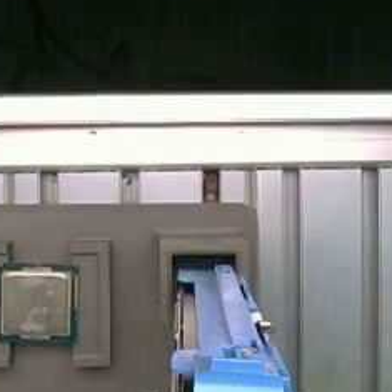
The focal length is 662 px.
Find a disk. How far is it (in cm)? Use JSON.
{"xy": [217, 317], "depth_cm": 18.7}
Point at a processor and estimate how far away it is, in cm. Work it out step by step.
Position in the image: (37, 304)
Endpoints: (39, 266), (39, 341)
Size in pixels = 341 - 266 = 75 px
Actual size ~ 3.6 cm
Distance = focal length * actual size / size in pixels = 662 * 3.6 / 75 = 31.8 cm
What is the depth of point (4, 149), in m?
0.326
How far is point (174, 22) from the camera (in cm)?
115.8
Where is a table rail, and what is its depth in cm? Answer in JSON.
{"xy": [190, 131], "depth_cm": 33.0}
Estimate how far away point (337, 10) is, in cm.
116.7
